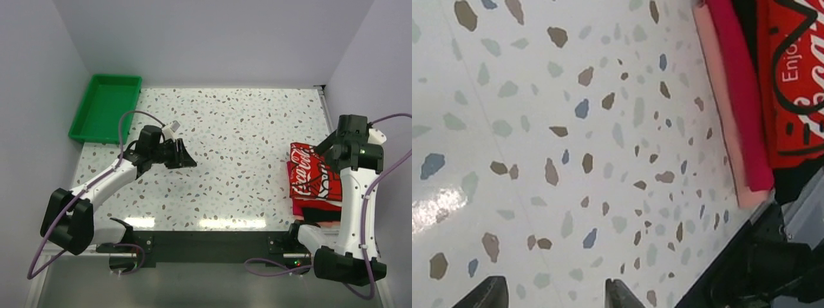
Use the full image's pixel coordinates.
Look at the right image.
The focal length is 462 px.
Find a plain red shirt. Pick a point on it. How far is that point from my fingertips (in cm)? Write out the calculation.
Where the fingertips would meet: pixel (554, 285), depth ≈ 14.8 cm
Plain red shirt: pixel (736, 77), depth ≈ 46.9 cm
Forward = object depth − fingertip depth = 46.9 − 14.8 = 32.1 cm
Right of the fingertips ≈ 16.9 cm
Down from the fingertips ≈ -15.9 cm
Straight-line distance = √(forward² + right² + down²) = √(32.1² + 16.9² + (-15.9)²) = 39.6 cm
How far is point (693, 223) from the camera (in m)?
0.480
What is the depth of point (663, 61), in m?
0.434
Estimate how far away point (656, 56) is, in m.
0.426
